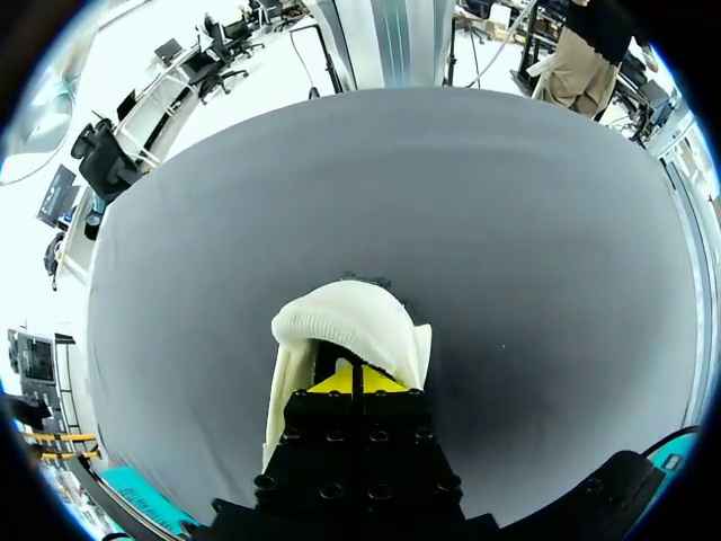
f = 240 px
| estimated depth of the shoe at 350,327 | 8.6 cm |
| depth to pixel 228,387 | 19.0 cm |
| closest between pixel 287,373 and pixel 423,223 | pixel 287,373 |
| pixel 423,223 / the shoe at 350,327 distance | 14.3 cm |
